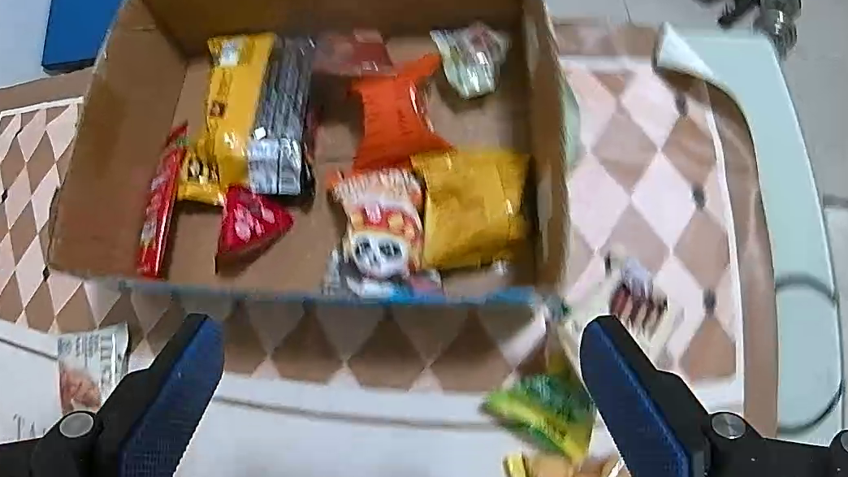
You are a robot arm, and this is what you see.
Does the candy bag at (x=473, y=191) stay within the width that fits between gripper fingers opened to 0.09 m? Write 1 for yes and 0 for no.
1

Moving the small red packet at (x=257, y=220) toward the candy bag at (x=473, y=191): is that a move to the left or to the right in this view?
right

